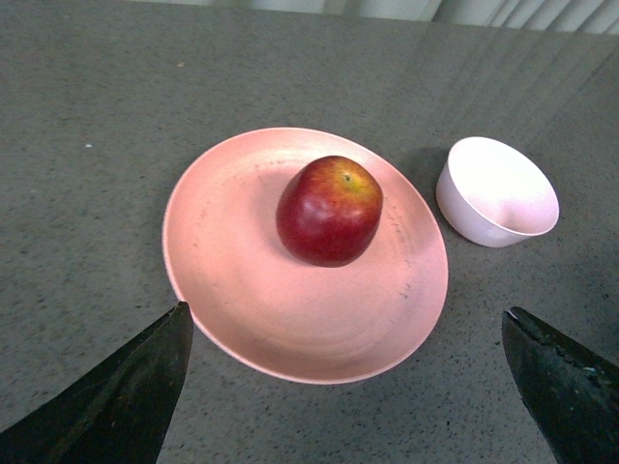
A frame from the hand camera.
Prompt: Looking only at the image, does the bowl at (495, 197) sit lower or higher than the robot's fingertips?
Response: Higher.

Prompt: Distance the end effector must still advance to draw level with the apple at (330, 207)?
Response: Approx. 0.16 meters.

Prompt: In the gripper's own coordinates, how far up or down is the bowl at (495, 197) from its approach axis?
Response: 0.10 meters down.

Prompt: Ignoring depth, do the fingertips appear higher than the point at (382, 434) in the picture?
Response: Yes.

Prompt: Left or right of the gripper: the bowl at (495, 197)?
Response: Right.

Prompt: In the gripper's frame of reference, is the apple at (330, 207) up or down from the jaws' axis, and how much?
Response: 0.04 meters down.

